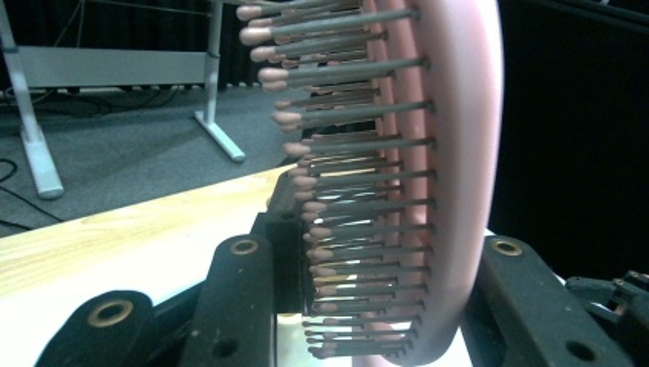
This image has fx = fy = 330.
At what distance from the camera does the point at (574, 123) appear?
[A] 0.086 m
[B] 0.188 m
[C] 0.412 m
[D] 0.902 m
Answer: D
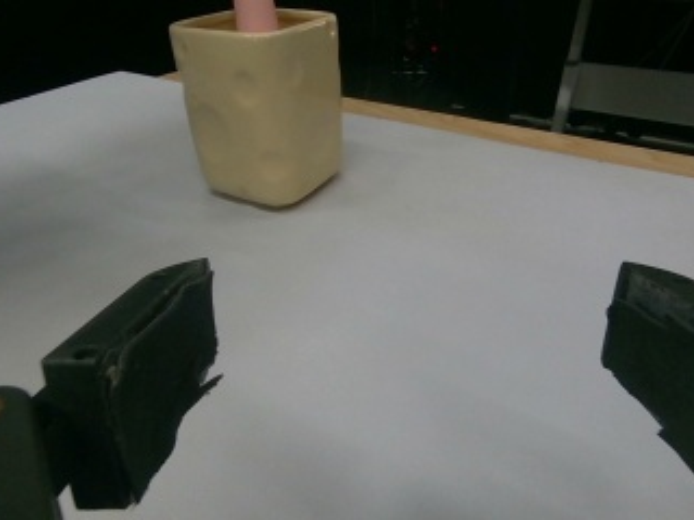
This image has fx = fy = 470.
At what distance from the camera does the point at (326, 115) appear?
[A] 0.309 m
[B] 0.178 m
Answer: A
